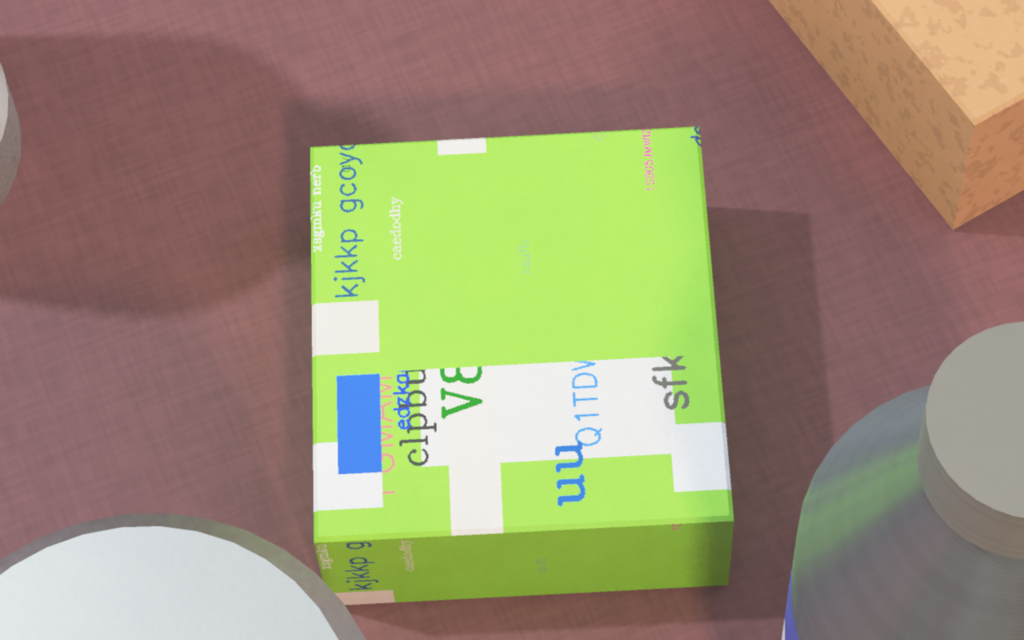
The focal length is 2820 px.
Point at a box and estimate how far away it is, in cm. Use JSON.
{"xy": [516, 368], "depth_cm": 52.2}
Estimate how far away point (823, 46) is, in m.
0.581
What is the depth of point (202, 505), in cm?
54.5
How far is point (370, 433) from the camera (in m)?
0.517
